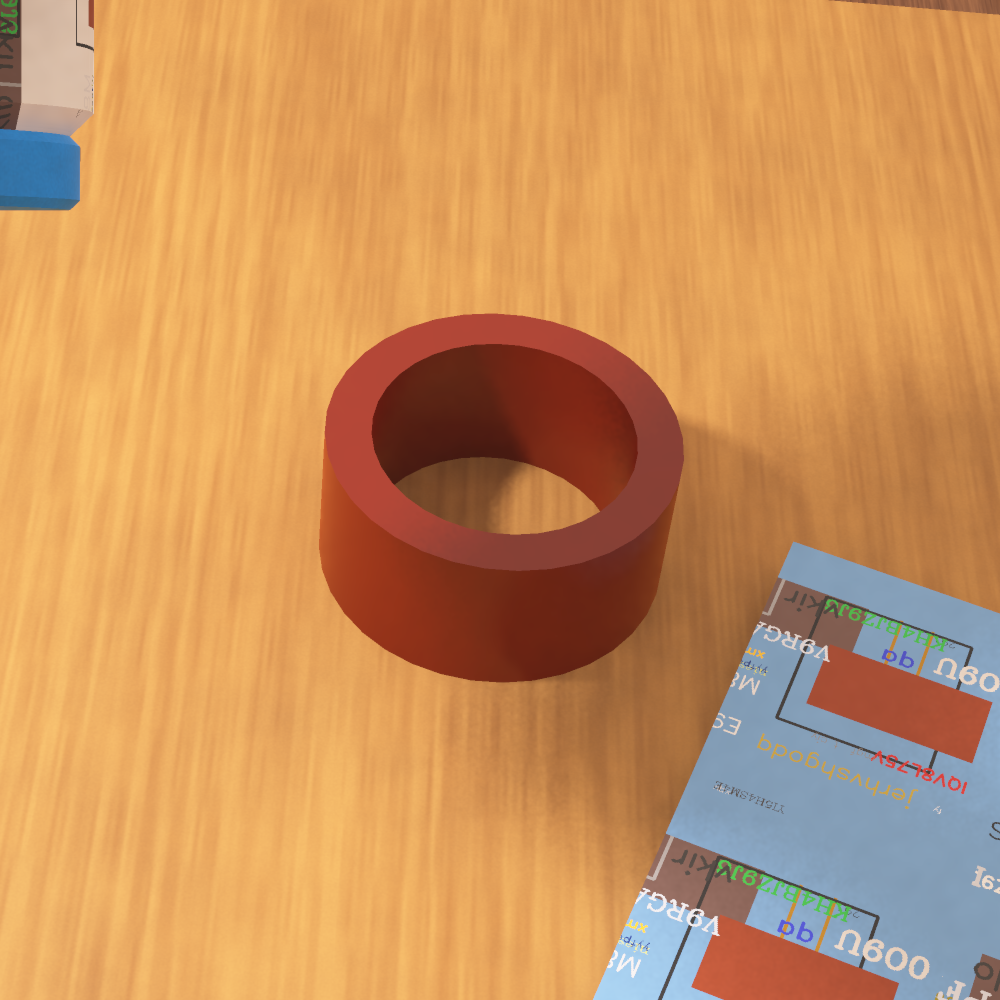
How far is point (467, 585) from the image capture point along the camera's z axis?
25.71 inches

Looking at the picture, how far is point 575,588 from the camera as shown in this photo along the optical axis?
659 mm

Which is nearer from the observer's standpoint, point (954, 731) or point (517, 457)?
point (954, 731)

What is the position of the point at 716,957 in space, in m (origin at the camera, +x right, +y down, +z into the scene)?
(0.055, 0.116, 0.610)

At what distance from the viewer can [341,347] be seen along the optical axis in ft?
2.528

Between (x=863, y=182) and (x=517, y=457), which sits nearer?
(x=517, y=457)

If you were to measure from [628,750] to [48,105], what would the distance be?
275 millimetres

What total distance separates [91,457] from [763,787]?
0.229 meters

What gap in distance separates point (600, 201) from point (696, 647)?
0.658ft

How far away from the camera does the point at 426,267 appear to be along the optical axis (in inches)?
31.53

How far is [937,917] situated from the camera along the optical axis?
625mm

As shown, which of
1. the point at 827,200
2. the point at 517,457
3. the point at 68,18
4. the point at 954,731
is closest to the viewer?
the point at 68,18

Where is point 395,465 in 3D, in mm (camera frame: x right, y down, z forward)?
(-32, -10, 725)

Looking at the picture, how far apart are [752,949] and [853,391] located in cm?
22.9

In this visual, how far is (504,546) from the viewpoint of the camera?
0.653 m

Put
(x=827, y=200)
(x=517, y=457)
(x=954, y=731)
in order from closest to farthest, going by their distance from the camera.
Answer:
(x=954, y=731) → (x=517, y=457) → (x=827, y=200)

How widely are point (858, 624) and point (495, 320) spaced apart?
139mm

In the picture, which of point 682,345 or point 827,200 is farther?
point 827,200

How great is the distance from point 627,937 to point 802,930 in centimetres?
4.6

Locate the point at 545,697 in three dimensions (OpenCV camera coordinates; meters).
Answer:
(0.013, 0.056, 0.680)

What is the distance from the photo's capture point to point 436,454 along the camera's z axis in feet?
2.414

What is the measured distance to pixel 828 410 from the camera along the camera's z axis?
0.771m

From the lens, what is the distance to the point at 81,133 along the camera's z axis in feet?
2.732
